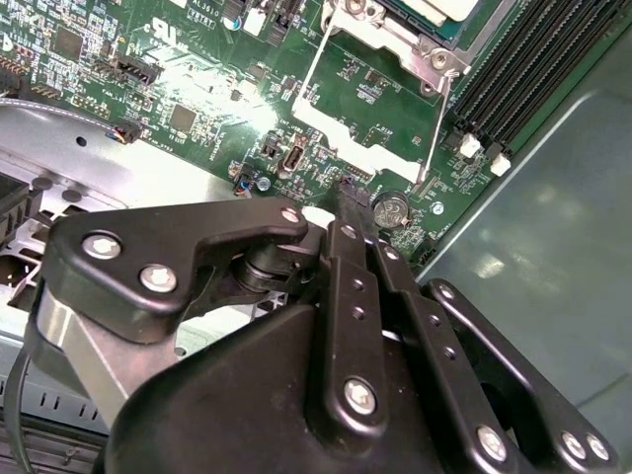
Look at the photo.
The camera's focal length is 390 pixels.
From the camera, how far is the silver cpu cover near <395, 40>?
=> 17.3 cm
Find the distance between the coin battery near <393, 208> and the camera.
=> 22.2 cm
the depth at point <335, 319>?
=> 7.9 cm
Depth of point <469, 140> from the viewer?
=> 18.8 cm
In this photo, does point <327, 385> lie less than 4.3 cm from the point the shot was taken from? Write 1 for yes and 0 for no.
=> 0
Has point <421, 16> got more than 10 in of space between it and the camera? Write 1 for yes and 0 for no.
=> 0
